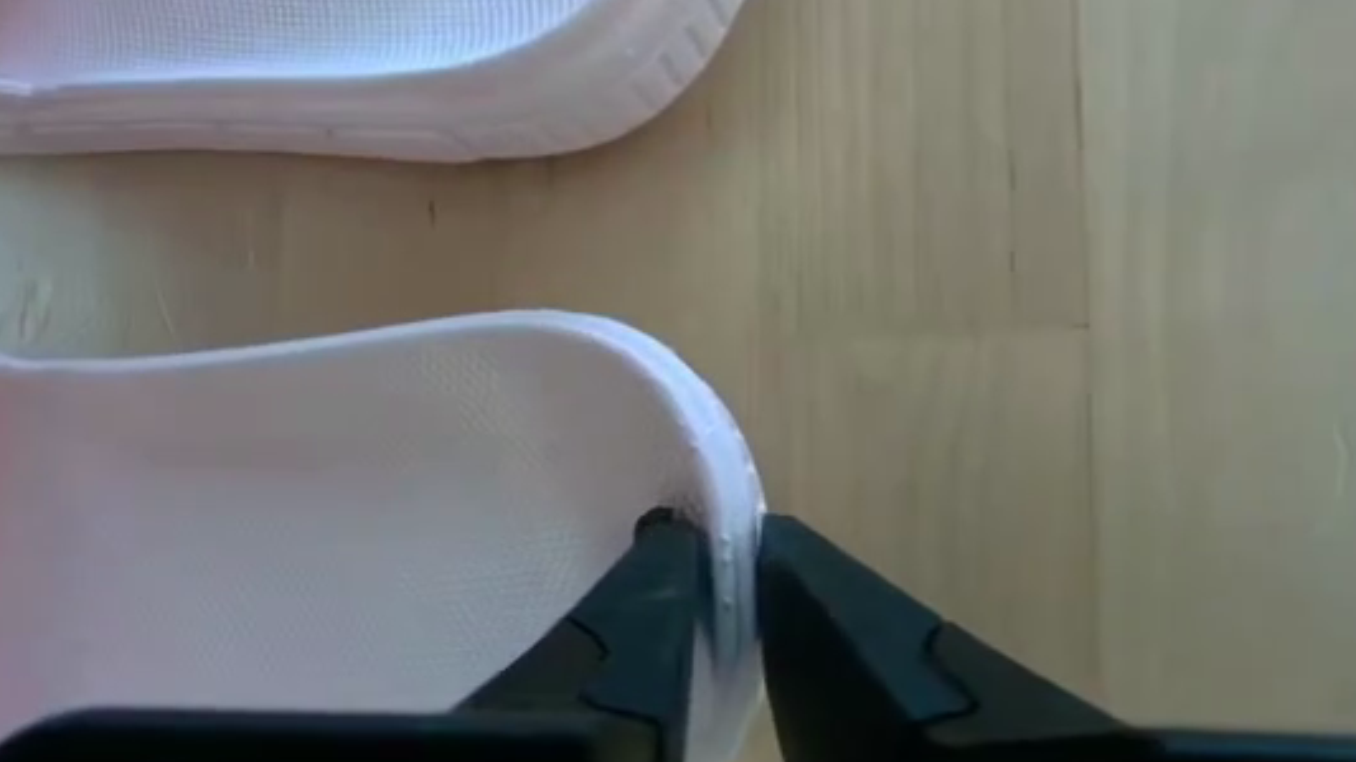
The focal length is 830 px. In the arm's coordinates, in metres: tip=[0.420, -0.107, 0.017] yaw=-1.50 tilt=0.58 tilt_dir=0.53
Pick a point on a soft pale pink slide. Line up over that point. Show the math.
Soft pale pink slide: at (293, 527)
Spot straight below the gripper: (736, 553)
Error right in the image ≈ -0.073 m
Error up in the image ≈ 0.004 m
Image right, in the arm's axes = (cos(yaw), sin(yaw)) = (cos(-1.50), sin(-1.50)) = (0.071, -0.997)
Image up, in the arm's axes = (-sin(yaw), cos(yaw)) = (0.997, 0.071)
Move = error right * image right + error up * image up = -0.073 * (0.071, -0.997) + 0.004 * (0.997, 0.071) = (-0.001, 0.073) m
Target = tip + move = (0.420, -0.107) + (-0.001, 0.073) = (0.419, -0.034) m
Distance to move = sqrt((-0.001)^2 + 0.073^2) = 0.073 m
Lined up to begin with (within 0.02 m)? 0.073 >= 0.02, so no
